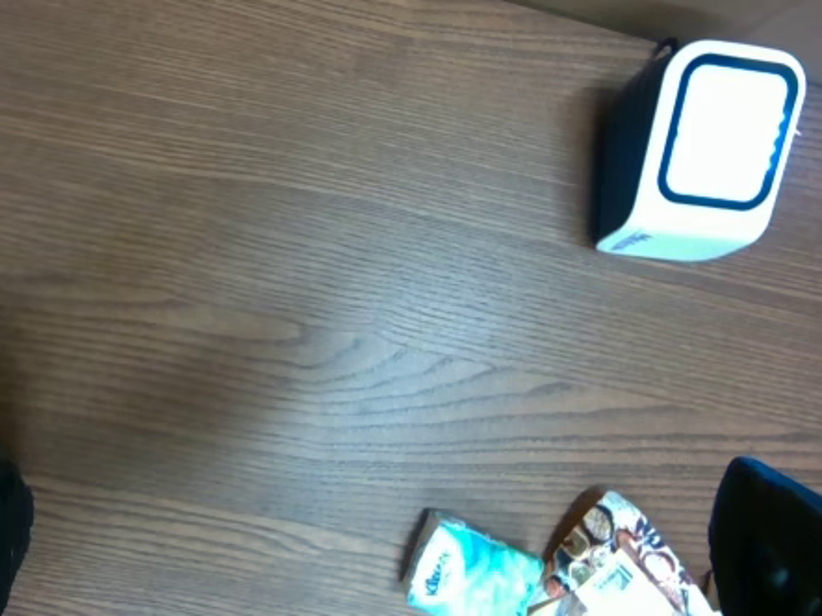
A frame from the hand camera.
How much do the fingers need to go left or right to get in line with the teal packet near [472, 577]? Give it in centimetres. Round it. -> 8 centimetres right.
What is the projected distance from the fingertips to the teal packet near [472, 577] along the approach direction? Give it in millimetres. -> 176 millimetres.
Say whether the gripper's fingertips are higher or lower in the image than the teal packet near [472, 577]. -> Higher.
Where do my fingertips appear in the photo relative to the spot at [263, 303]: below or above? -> Below.
